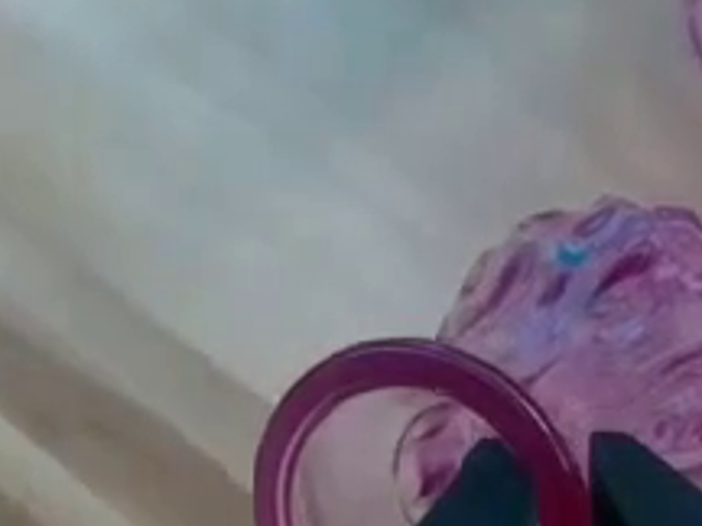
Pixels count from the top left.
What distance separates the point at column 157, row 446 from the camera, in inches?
Roughly 16.8 in from the viewpoint.
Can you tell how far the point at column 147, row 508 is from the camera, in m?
0.428 m, roughly.
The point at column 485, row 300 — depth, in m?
I'd say 0.142 m.
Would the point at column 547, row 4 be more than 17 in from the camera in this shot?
no
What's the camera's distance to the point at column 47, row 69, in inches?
I'd say 10.7 in.
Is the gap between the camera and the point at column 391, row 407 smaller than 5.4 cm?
no
